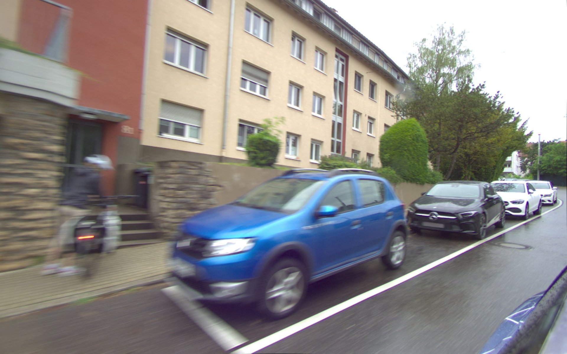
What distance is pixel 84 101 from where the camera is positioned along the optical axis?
8.16 m

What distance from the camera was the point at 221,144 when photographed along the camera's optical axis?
13062mm

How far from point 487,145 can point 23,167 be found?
21.5 m

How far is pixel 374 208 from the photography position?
4.34 metres

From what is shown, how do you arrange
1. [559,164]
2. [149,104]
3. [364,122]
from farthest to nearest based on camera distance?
[559,164] > [364,122] > [149,104]

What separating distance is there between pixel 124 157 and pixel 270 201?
6748 mm

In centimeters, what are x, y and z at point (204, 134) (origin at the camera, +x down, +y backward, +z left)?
(-158, -1247, 322)

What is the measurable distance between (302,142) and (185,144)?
284 inches

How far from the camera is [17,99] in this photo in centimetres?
424

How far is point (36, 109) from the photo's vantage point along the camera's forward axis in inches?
173

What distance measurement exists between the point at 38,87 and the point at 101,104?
14.7 ft

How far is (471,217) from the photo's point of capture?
6979 millimetres

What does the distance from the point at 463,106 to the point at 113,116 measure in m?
13.9

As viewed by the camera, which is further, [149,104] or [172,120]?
[172,120]

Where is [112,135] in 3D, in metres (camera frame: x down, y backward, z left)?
(-1.10, -8.67, 4.93)

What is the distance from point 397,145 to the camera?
39.3 feet

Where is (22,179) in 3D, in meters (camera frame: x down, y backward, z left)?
(0.08, -4.28, 3.76)

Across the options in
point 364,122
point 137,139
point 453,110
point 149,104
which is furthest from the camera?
point 364,122

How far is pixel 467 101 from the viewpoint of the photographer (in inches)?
581

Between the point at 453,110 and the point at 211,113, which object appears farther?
the point at 453,110

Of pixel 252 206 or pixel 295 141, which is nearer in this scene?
pixel 252 206

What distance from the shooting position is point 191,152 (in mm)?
12011

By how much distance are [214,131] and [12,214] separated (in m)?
8.99
